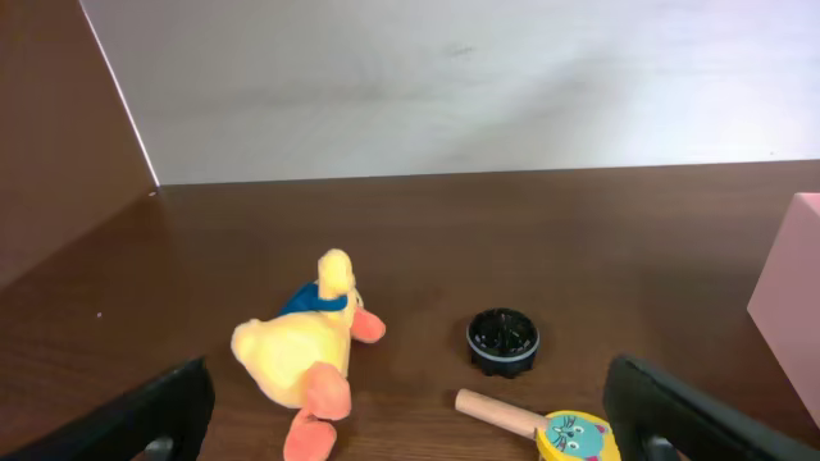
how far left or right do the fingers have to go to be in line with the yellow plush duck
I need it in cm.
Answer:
left 7.7
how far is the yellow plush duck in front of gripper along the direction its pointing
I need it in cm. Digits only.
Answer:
13.5
